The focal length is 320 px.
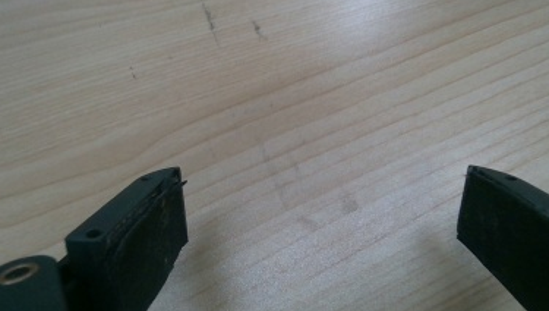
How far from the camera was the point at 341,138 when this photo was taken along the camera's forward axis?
0.127m

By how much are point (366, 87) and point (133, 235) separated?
0.111 metres

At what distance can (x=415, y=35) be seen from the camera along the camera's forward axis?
0.152 metres

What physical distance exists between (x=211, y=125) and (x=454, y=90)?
0.105 meters

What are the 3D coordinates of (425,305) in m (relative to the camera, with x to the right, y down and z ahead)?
(0.047, 0.046, 0.095)

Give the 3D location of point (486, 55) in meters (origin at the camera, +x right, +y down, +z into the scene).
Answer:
(0.098, -0.046, 0.142)

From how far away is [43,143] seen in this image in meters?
0.138

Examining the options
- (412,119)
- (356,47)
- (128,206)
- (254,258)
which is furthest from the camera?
(356,47)

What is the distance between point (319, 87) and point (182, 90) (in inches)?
2.45

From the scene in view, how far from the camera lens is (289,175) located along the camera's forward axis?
12.1 centimetres

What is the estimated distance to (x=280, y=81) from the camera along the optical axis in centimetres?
14.5

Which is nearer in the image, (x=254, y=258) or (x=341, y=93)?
(x=254, y=258)

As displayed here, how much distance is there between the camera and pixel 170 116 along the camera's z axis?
13.9 centimetres

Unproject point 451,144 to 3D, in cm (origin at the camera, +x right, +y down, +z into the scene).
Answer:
(6.9, -0.4, 12.1)

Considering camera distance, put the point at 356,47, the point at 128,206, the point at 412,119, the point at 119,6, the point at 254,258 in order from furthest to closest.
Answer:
the point at 119,6
the point at 356,47
the point at 412,119
the point at 254,258
the point at 128,206

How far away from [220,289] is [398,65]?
120 millimetres

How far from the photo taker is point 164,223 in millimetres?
80

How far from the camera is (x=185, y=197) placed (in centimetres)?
12.0

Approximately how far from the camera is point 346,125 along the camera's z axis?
13.0 cm

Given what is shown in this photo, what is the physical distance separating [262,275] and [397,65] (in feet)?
0.354

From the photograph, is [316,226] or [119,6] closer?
[316,226]

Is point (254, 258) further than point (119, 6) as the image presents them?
No

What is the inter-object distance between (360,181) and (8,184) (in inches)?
5.46
